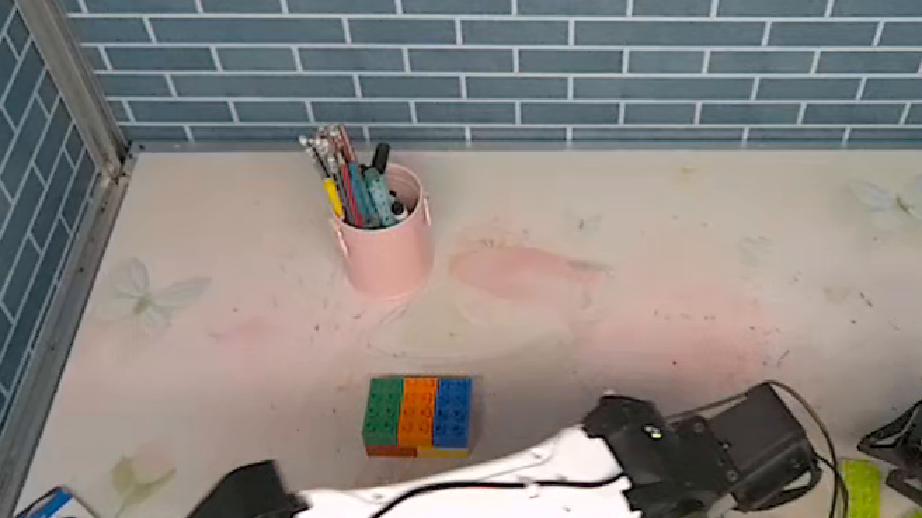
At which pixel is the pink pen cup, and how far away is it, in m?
(382, 221), 1.041 m
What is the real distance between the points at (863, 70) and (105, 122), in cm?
88.9
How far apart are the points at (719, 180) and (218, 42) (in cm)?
59.3
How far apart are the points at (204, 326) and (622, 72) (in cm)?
53.8
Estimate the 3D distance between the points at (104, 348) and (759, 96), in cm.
77.2
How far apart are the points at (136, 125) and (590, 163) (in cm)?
54.7
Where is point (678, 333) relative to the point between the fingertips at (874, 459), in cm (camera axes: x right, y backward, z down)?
-14.6, -19.6, -9.0
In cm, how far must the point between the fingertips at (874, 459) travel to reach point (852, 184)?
42.8
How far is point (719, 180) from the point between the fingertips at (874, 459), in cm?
43.2
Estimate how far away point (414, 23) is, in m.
1.13
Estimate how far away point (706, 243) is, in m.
1.15
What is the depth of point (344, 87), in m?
1.21
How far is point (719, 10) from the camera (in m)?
1.12
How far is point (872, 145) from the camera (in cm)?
126.3
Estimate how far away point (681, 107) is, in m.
1.24
